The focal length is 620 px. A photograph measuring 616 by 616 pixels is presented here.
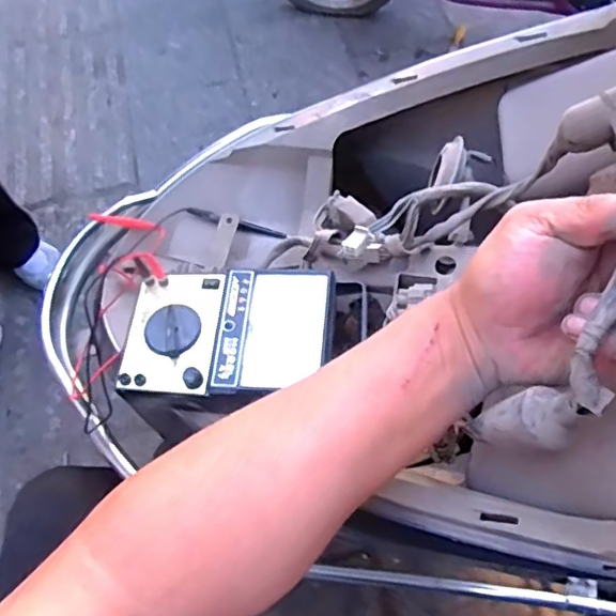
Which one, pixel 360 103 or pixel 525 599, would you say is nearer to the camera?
pixel 360 103

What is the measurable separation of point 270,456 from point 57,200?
131.6 cm

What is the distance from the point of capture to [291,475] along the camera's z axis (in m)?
0.326

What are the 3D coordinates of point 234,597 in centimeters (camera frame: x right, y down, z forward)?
(-3.8, 15.2, 32.2)

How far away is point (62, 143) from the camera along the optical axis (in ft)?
5.019

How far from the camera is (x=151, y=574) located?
0.307 metres

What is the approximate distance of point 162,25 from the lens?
5.915 feet

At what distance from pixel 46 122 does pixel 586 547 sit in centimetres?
158.7

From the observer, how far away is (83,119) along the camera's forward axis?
5.206 feet

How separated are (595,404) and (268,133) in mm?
439

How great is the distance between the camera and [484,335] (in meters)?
0.339

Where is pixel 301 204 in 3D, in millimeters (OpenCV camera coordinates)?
(-7, -105, 627)

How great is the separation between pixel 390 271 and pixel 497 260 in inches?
8.00

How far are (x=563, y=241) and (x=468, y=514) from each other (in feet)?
0.597

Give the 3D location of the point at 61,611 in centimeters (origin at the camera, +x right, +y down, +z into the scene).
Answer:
(-11.6, 14.3, 29.0)

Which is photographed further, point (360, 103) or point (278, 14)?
point (278, 14)

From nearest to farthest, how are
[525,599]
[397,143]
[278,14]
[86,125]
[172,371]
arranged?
1. [172,371]
2. [397,143]
3. [525,599]
4. [86,125]
5. [278,14]

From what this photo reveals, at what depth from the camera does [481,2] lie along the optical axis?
1652 millimetres

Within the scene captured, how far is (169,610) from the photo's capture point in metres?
0.311

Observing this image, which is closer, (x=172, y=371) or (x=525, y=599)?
(x=172, y=371)

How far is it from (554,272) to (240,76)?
1.512m

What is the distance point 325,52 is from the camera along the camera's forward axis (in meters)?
1.706

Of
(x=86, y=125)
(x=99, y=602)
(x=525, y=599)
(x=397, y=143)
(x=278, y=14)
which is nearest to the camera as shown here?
(x=99, y=602)
